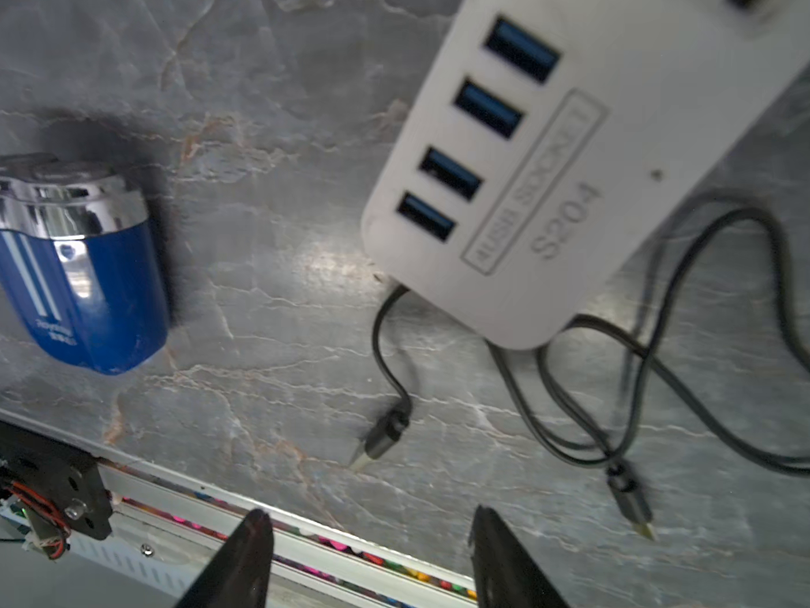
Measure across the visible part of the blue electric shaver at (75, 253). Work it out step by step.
Physical size: about 5.6 cm
Edge pixels: (4, 291), (152, 214)
Apparent size = sqrt((152 - 4)^2 + (291 - 214)^2) = 167 px
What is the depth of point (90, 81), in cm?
12.6
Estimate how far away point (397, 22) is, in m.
0.095
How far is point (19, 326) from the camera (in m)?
0.196
